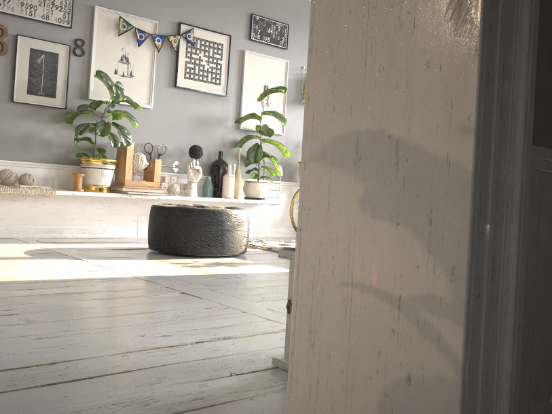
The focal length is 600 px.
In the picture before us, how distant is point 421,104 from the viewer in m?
1.03

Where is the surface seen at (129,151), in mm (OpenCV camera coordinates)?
(-1224, -464, 5056)

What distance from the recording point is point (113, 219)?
5288 millimetres

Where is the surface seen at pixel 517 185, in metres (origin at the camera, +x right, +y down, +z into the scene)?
(0.41, -0.04, 1.00)

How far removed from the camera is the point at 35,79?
4.78m

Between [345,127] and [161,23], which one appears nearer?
[345,127]

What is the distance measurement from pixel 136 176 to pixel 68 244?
3.53 ft

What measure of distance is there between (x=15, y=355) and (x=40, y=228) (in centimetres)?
346

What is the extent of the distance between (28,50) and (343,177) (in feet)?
14.0

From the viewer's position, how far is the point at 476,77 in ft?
3.12

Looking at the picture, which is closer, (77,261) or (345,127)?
(345,127)

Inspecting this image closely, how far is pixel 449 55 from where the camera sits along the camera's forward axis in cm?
99

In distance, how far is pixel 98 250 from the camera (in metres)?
4.23

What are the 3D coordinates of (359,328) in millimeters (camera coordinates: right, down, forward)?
(157, 229, 1134)

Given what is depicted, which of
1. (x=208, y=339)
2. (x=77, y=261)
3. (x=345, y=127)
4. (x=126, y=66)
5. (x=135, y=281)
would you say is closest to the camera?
(x=345, y=127)

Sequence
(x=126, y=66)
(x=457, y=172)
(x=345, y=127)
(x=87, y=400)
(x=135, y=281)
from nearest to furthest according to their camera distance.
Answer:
1. (x=457, y=172)
2. (x=345, y=127)
3. (x=87, y=400)
4. (x=135, y=281)
5. (x=126, y=66)

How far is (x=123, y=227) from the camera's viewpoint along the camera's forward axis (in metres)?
5.35

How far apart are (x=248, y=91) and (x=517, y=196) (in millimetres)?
5260

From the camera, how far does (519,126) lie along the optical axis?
1.00 meters

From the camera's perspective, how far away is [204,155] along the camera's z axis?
19.1ft

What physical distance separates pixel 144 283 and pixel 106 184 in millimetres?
2184

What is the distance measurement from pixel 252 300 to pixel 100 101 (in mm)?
2742

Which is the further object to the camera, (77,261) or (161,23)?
(161,23)
